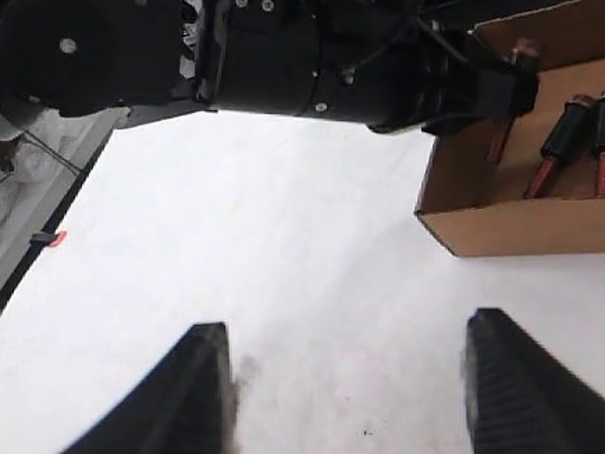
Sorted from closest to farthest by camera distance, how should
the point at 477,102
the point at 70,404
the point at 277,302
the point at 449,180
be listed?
the point at 477,102, the point at 449,180, the point at 277,302, the point at 70,404

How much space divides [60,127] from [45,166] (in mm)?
195

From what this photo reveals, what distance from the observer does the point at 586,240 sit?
352 millimetres

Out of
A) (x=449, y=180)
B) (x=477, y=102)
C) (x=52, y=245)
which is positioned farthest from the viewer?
(x=52, y=245)

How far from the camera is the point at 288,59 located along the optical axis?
308 millimetres

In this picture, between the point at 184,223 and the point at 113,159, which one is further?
the point at 113,159

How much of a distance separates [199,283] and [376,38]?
12.97 inches

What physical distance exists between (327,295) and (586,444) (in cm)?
40.4

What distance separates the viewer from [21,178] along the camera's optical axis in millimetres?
2796

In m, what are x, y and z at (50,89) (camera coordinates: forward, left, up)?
(0.294, 0.107, 0.059)

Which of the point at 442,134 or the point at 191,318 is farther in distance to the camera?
the point at 191,318

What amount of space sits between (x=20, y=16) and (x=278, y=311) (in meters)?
0.288

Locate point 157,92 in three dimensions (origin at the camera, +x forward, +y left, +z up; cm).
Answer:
(30.6, 6.5, 6.0)

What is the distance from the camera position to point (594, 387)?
0.324m

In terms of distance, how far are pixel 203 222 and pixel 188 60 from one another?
34.4cm

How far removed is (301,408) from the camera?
1.431 feet

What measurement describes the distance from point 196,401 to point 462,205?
352 mm

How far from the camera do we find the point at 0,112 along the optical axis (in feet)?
0.984

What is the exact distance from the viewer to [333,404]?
422 millimetres

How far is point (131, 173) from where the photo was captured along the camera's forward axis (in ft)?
2.675

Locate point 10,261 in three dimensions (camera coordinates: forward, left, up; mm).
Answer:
(2694, 1115, -126)

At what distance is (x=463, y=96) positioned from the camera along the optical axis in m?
0.355

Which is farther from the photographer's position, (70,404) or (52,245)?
(52,245)
